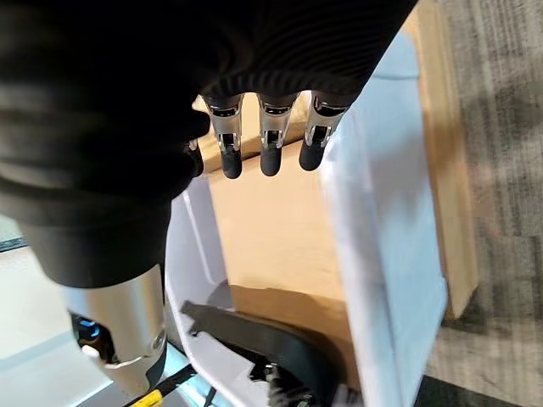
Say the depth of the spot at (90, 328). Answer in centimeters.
Depth: 6.8 cm.
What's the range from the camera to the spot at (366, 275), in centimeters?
Around 20.4 cm.
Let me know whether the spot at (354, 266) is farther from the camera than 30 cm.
nope
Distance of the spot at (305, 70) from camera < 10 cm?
yep
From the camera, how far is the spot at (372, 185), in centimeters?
It's roughly 20.6 cm from the lens.
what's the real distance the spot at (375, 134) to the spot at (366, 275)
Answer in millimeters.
Looks like 125 mm.
